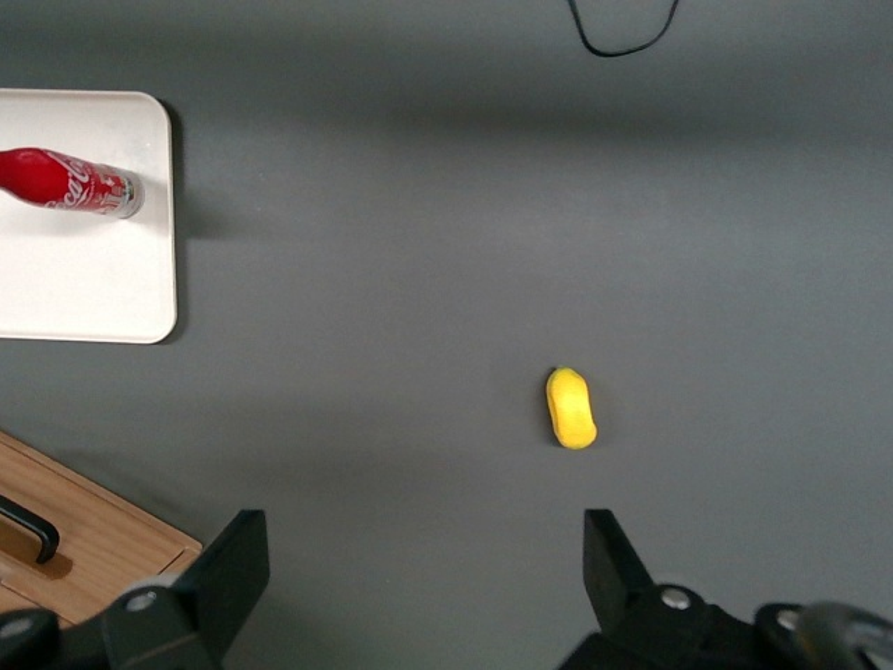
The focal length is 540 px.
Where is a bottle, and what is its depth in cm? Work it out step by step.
Location: (66, 182)
Edge pixels: (63, 210), (74, 158)
Apparent size = √((74 − 63)² + (210 − 158)²) = 53 px
Real size ≈ 4.9 cm
Depth = focal length × real size ÷ apparent size = 540 × 4.9 ÷ 53 = 49.9 cm
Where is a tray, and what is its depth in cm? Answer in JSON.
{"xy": [99, 279], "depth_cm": 59.6}
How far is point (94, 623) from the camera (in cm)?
10.0
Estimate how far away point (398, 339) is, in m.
0.592
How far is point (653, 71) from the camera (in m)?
0.546
